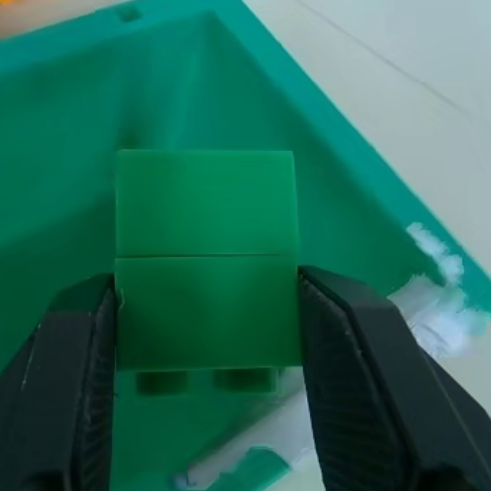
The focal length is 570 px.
Relative to the camera, the green block sits at a depth of 3.7 inches.
From the image, the width of the green block is estimated at 1.2 inches.
